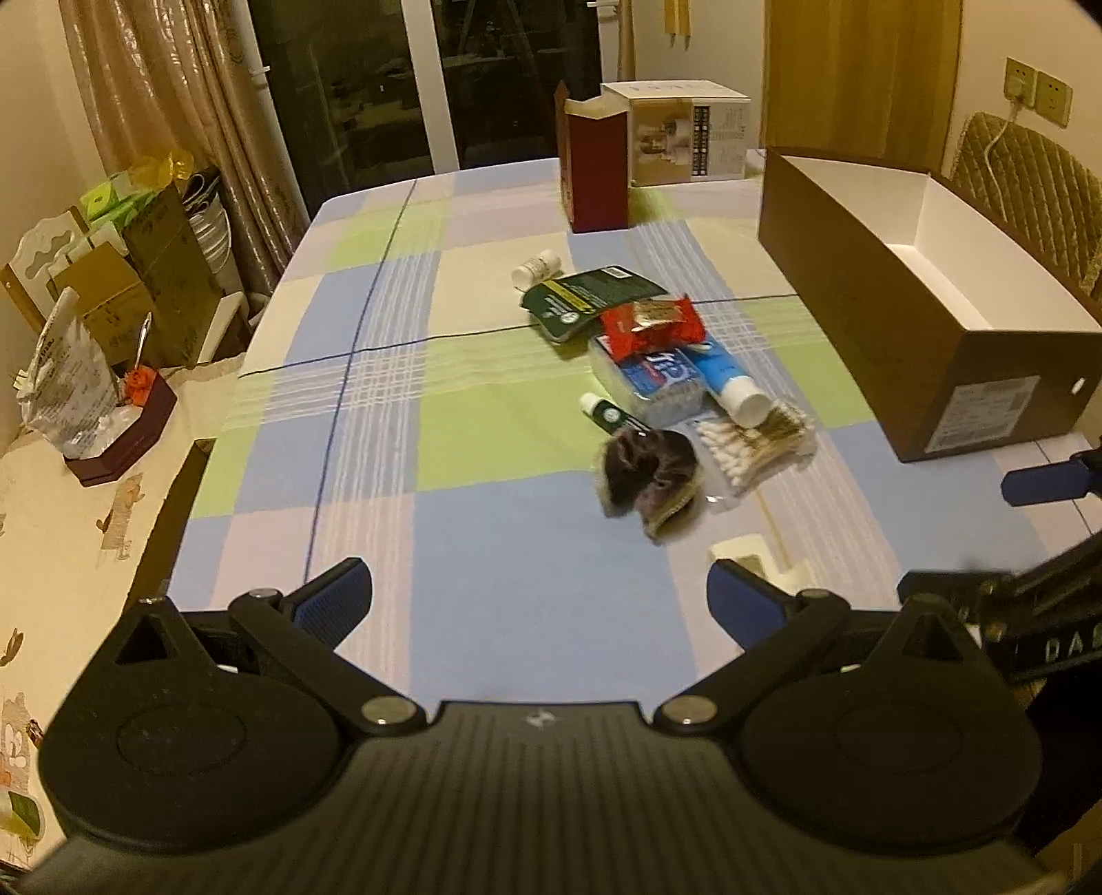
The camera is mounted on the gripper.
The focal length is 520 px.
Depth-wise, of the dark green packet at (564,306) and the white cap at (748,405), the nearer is the white cap.
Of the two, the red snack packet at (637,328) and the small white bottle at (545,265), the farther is the small white bottle.
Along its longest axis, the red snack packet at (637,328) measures 2.6 inches.
